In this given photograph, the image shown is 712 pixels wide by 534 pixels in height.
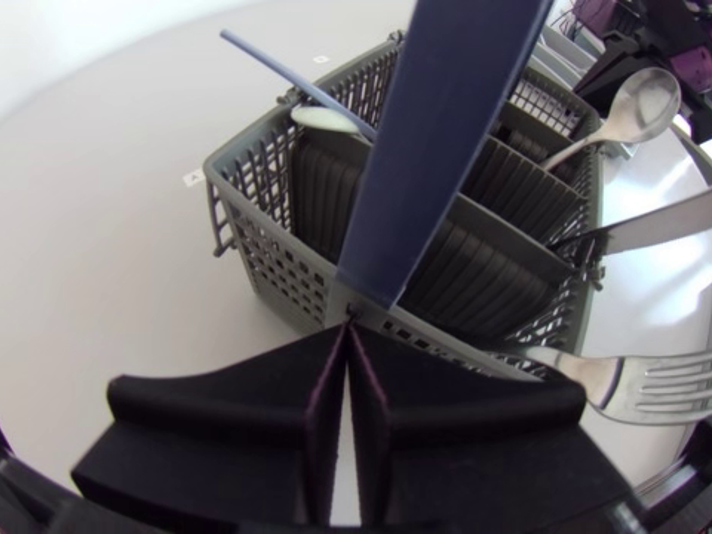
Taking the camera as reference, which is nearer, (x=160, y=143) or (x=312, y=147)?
(x=312, y=147)

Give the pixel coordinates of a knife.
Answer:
[689,215]

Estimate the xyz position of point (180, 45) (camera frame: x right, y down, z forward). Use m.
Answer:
(-0.256, -0.318, 0.361)

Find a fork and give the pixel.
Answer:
[657, 389]

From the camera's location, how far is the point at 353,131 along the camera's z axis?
0.16m

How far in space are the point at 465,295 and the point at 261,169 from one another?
0.13 metres

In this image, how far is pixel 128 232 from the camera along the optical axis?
0.719 ft

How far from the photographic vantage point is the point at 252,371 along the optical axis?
5.9cm

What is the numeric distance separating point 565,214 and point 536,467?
0.20 metres

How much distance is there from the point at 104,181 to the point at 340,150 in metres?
0.23

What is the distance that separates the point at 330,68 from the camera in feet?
1.16

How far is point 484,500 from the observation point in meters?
0.03

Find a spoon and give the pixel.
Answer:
(628, 110)

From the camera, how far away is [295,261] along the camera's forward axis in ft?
0.45

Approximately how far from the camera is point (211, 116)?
0.950 ft

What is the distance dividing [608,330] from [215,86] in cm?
47.0

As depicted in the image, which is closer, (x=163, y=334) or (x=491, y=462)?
(x=491, y=462)

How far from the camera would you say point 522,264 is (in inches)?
6.39

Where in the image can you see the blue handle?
(435, 134)

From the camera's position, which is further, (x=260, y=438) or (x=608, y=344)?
(x=608, y=344)

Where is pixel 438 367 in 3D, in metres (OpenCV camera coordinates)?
(0.017, 0.020, 0.064)
